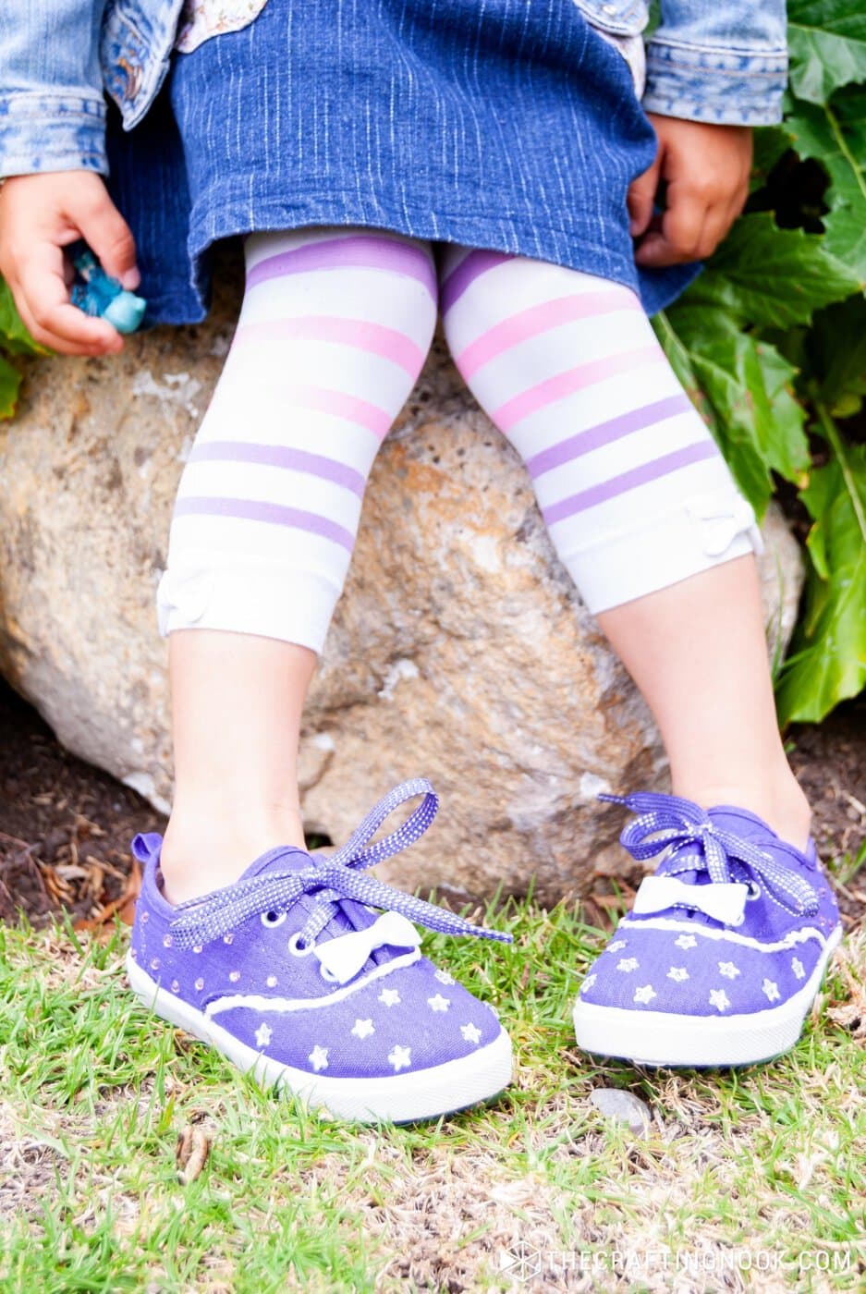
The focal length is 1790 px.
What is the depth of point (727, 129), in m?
0.820
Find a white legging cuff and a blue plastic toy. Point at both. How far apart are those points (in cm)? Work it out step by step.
White legging cuff: at (664, 549), depth ≈ 73.9 cm
Blue plastic toy: at (105, 295), depth ≈ 78.6 cm
Difference across the image ≈ 26.6 cm
Depth difference = 78.6 − 73.9 = 4.7 cm
Distance = √(difference across the image² + depth difference²) = √(26.6² + 4.7²) = 27.0 cm
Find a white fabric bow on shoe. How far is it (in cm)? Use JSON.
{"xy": [693, 897], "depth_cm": 69.1}
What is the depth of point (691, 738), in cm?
73.9
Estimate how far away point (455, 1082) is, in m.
0.642
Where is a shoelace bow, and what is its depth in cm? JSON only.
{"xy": [332, 884], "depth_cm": 67.7}
